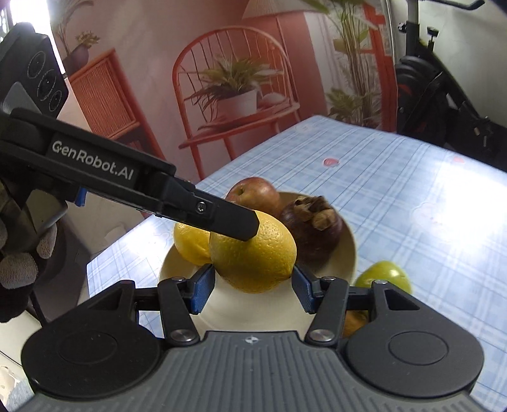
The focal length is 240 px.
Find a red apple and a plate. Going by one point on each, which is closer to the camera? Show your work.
Red apple: at (256, 193), depth ≈ 23.7 cm
Plate: at (229, 309), depth ≈ 20.5 cm
Depths: 20.5 < 23.7
Closer to the camera: plate
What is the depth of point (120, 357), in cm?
4.3
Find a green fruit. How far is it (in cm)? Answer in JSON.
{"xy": [386, 271], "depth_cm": 14.6}
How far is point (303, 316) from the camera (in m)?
0.179
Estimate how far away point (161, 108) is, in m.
0.710
